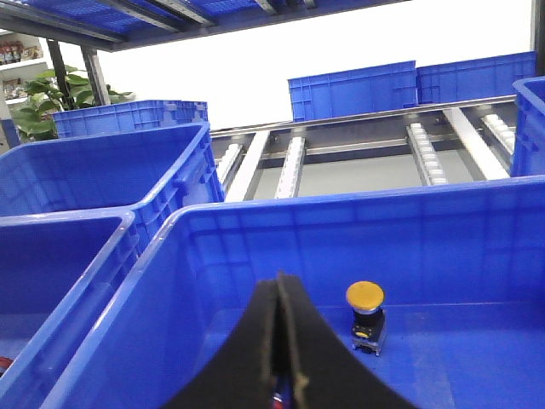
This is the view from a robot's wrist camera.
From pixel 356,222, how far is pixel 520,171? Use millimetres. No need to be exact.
about 393 millimetres
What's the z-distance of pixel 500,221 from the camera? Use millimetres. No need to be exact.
about 447 millimetres
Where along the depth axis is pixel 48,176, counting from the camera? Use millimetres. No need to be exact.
about 901 millimetres
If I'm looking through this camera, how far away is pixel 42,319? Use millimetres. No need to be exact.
about 619 millimetres
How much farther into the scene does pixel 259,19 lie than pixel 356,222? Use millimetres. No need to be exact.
about 1521 millimetres
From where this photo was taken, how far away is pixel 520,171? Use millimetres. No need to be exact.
about 694 millimetres
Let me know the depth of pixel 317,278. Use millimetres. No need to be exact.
about 517 millimetres
